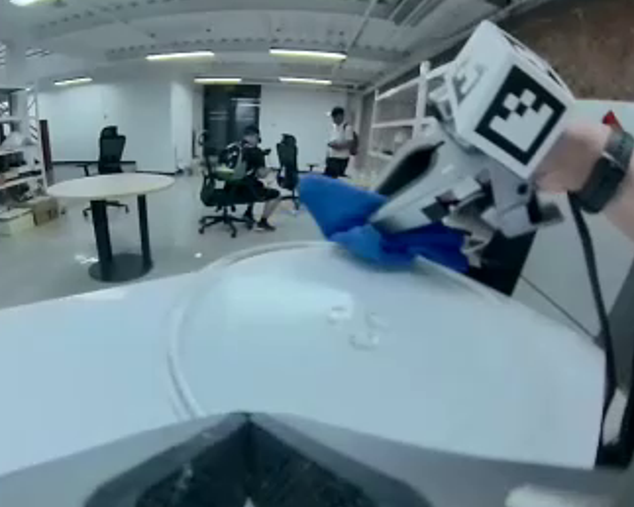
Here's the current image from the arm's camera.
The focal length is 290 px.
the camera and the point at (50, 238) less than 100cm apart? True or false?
False
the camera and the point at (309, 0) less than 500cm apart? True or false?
True
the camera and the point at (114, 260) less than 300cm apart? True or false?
True
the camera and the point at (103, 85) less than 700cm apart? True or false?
True
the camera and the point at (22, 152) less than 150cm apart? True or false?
False
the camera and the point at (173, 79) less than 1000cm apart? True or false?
True
